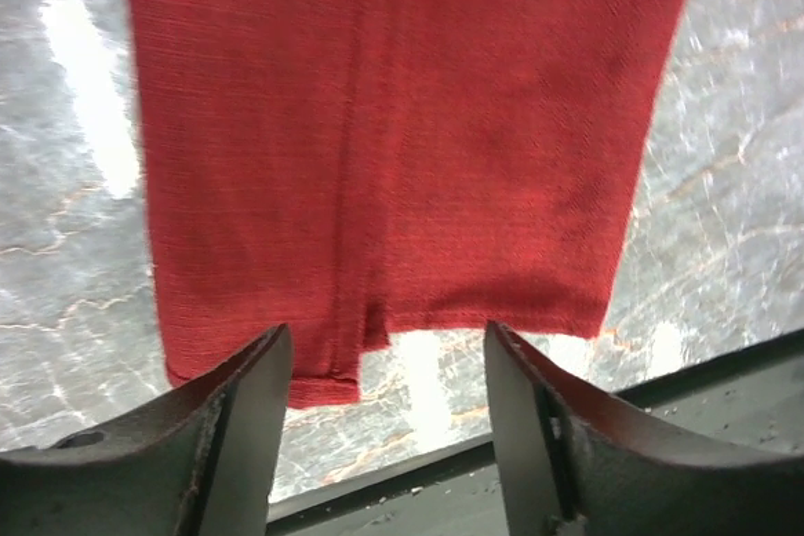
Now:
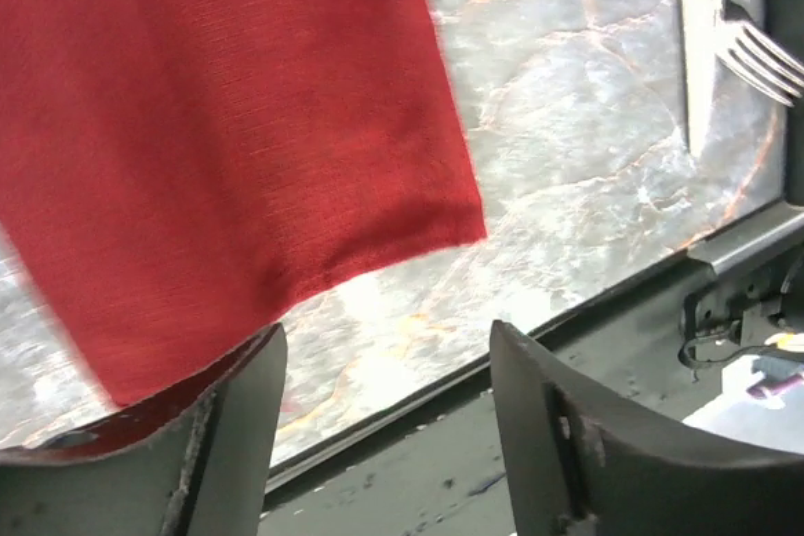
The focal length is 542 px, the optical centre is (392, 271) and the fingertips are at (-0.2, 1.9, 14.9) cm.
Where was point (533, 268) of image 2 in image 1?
[727, 302]
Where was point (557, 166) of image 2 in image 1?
[788, 207]
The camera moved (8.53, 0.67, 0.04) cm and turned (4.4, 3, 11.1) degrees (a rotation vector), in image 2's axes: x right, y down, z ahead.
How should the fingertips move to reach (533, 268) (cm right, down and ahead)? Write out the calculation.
In image 1: (727, 302)
Lens distortion: small
Corrected for the turn = (727, 302) rotated by (-4.4, -3, -11.1) degrees = (694, 281)
Shift in x = 694 - 533 = 161 px
Pixels from centre = 694 - 392 = 302 px
Depth = (focal length · move right - pixels from centre · move ahead) / shift = (542 · 8.53 - 302 · 0.04) / 161 = (4623.26 - 12.08) / 161 = 4611.18 / 161 = 28.6 cm
Right of the camera = (x - centre x) · depth / focal length = (533 - 392) · 28.6 / 542 = 7.4 cm
Down from the camera = (y - centre y) · depth / focal length = (268 - 271) · 28.6 / 542 = -0.2 cm
From the fingertips = (right, down, depth) - fingertips = (7.4, -0.2, 28.6) - (-0.2, 1.9, 14.9) = (7.6, -2.1, 13.7) cm
Between the fingers? no
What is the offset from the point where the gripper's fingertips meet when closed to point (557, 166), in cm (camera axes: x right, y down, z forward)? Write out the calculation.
In image 1: (788, 207)
Lens distortion: small
Corrected for the turn = (788, 207) rotated by (-4.4, -3, -11.1) degrees = (728, 181)
Shift in x = 728 - 557 = 171 px
Pixels from centre = 728 - 392 = 336 px
Depth = (focal length · move right - pixels from centre · move ahead) / shift = (542 · 8.53 - 336 · 0.04) / 171 = (4623.26 - 13.44) / 171 = 4609.82 / 171 = 27.0 cm
Right of the camera = (x - centre x) · depth / focal length = (557 - 392) · 27.0 / 542 = 8.2 cm
Down from the camera = (y - centre y) · depth / focal length = (166 - 271) · 27.0 / 542 = -5.2 cm
From the fingertips = (right, down, depth) - fingertips = (8.2, -5.2, 27.0) - (-0.2, 1.9, 14.9) = (8.4, -7.1, 12.1) cm
Between the fingers? no
